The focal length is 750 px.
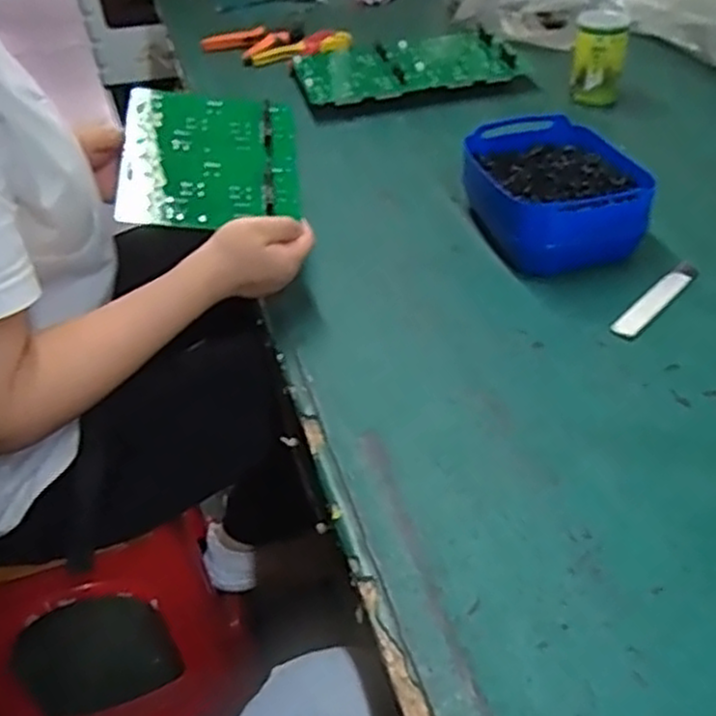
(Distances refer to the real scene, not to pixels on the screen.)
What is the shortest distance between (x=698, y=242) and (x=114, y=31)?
5.819 ft

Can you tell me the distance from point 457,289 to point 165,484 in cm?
36.8

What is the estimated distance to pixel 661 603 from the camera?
471 millimetres

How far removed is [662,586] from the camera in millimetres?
481

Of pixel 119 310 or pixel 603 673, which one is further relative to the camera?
pixel 119 310

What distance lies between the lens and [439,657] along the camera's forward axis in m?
0.45

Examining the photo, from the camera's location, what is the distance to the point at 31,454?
703 millimetres

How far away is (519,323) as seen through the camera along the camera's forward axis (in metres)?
0.69

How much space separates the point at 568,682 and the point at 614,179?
19.89 inches

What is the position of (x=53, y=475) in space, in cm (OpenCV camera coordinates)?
(-28.9, 11.1, 71.1)

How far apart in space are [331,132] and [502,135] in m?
0.29

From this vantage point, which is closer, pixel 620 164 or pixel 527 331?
pixel 527 331

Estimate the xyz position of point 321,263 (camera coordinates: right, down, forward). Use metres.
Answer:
(-0.037, -0.095, 0.759)

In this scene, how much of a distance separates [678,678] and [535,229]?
420 mm

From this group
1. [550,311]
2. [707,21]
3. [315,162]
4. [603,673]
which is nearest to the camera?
[603,673]

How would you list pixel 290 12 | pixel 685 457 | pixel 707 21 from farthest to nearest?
pixel 290 12
pixel 707 21
pixel 685 457

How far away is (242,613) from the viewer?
1.08m

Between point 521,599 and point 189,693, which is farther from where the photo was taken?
point 189,693

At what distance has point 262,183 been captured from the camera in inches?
28.51

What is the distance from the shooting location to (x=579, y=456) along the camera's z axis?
1.857 feet

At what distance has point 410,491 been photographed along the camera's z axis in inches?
21.63

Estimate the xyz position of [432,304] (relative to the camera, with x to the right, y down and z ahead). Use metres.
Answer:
(0.072, -0.051, 0.717)
